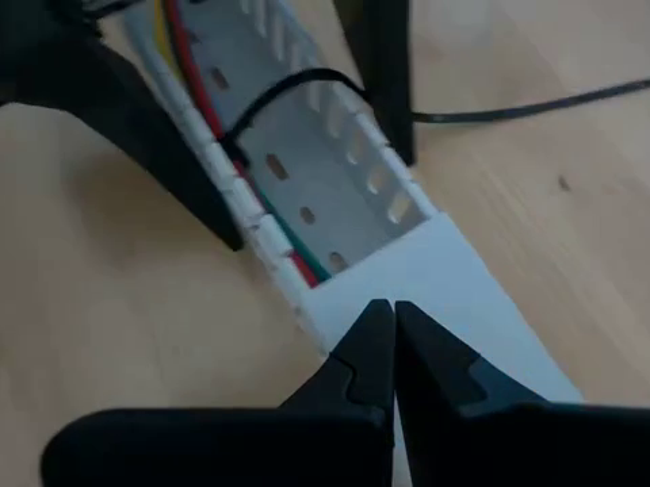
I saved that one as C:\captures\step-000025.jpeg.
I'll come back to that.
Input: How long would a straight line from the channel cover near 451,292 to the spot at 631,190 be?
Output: Around 0.126 meters.
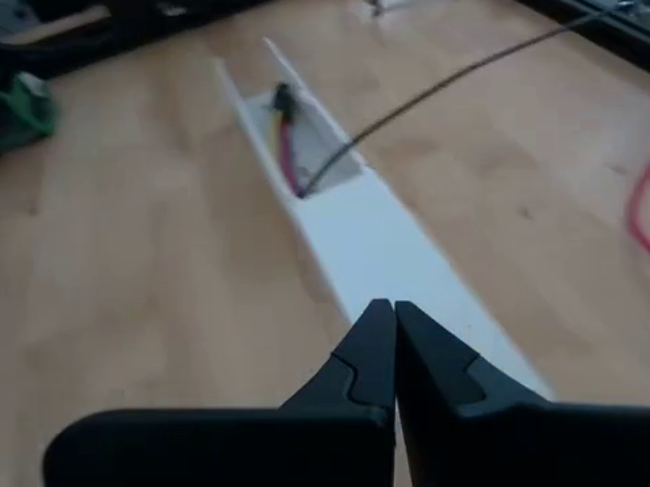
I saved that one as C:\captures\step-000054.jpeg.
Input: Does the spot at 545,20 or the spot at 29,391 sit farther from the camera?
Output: The spot at 545,20, I'd say.
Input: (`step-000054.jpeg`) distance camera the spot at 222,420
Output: Depth: 0.037 meters.
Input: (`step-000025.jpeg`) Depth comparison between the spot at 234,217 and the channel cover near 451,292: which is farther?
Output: The spot at 234,217 sits farther back.
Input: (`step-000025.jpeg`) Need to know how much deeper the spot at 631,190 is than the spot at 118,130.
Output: Approximately 0.060 meters.
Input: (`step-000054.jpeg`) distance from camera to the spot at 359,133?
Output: Estimated at 0.345 meters.
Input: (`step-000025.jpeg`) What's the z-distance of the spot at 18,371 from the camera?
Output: About 0.159 meters from the camera.
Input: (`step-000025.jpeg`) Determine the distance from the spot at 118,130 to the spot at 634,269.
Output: Somewhere around 0.199 meters.
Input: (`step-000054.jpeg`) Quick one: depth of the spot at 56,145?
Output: Estimated at 0.425 meters.
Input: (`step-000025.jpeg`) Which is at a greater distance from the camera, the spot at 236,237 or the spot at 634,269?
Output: I think the spot at 634,269.
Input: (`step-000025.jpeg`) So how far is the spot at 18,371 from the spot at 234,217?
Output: Close to 0.094 meters.
